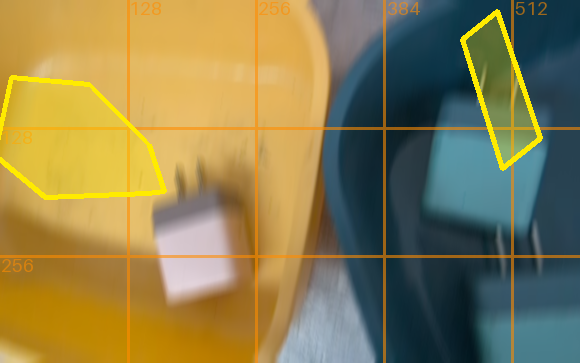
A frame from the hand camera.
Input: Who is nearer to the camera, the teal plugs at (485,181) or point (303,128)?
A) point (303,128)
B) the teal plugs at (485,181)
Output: B)
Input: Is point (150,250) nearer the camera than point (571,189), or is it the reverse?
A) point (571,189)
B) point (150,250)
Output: A)
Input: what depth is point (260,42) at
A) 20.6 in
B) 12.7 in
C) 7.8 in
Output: C)
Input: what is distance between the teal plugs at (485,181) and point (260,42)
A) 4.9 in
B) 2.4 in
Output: A)
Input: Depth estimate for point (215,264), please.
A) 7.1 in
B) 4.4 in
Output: A)
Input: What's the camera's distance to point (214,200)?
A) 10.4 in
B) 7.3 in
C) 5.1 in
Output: B)
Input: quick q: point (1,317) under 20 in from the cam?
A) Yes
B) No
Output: A)
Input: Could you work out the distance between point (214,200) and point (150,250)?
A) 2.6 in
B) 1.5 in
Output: A)
